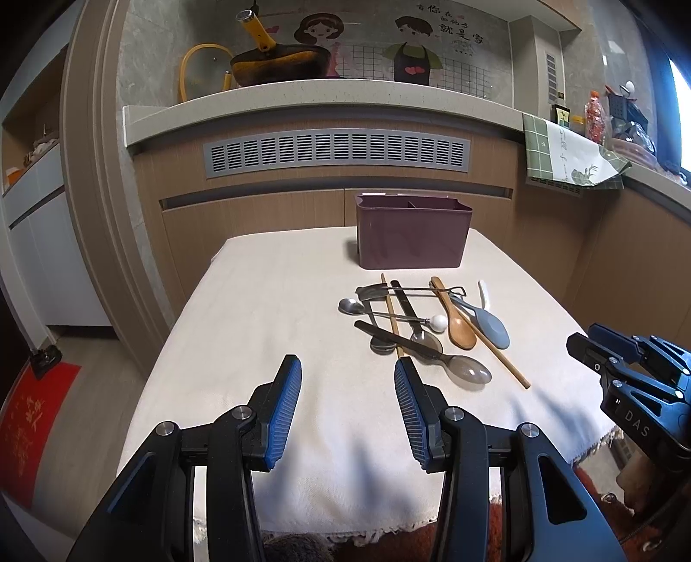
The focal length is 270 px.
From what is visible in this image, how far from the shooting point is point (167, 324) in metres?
0.62

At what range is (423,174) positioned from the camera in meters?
0.54

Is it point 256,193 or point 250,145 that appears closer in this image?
point 250,145

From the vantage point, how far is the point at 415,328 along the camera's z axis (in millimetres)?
307

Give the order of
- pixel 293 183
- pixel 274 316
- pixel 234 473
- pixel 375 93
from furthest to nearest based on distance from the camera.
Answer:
pixel 293 183 → pixel 375 93 → pixel 274 316 → pixel 234 473

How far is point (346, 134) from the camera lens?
478 millimetres

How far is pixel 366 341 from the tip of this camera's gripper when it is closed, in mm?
167

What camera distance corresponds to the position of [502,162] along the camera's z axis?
0.52m

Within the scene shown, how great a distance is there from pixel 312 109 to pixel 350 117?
78mm

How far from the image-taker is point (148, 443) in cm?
5.4

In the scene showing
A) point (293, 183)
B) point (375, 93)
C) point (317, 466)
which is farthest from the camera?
point (293, 183)

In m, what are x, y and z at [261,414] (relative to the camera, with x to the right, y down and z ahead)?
(-0.027, 0.039, 0.076)

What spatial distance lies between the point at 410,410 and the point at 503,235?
71.2cm

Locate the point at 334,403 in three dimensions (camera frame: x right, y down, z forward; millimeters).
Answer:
(-11, 100, 225)

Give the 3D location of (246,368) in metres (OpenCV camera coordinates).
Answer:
(-0.105, 0.080, 0.258)

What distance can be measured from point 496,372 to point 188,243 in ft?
2.20

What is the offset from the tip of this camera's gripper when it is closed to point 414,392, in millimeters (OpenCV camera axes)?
(25, 1, -43)

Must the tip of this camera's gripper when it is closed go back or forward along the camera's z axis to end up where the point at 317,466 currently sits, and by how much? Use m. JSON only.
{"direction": "forward", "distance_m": 0.042}

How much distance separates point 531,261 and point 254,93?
0.87 m

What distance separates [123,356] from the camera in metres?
0.79

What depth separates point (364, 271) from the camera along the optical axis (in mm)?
429

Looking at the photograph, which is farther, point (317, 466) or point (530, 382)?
point (530, 382)

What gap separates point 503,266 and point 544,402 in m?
0.31

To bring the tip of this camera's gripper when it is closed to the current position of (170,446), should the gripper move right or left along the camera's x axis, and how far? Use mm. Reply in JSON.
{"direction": "left", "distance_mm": 51}

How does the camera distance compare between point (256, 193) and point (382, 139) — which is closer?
point (382, 139)

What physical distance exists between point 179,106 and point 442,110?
553 millimetres

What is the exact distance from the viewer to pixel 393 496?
0.15 metres
